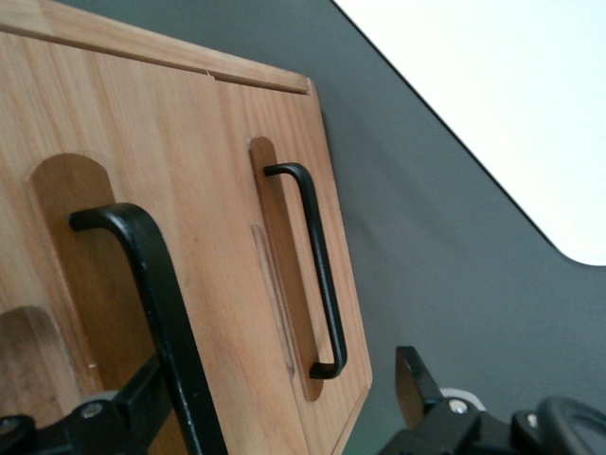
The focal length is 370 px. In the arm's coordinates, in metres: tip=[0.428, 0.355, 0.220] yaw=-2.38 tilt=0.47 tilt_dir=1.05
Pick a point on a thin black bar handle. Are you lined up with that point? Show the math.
Thin black bar handle: pixel (155, 274)
Going straight down, the gripper lands at: (403, 224)
Error right in the image ≈ -0.031 m
Error up in the image ≈ 0.043 m (measured in the arm's xy plane; from this camera angle, the point appears below the landing spot)
Image right, in the arm's axes = (cos(yaw), sin(yaw)) = (cos(-2.38), sin(-2.38)) = (-0.724, -0.690)
Image up, in the arm's axes = (-sin(yaw), cos(yaw)) = (0.690, -0.724)
Move = error right × image right + error up × image up = -0.031 × (-0.724, -0.690) + 0.043 × (0.690, -0.724) = (0.052, -0.010) m
Target = tip + move = (0.428, 0.355) + (0.052, -0.010) = (0.480, 0.345) m
Length of the move = √(0.052² + (-0.010)²) = 0.053 m
Lined up (within 0.02 m)? 0.053 ≥ 0.02, so no
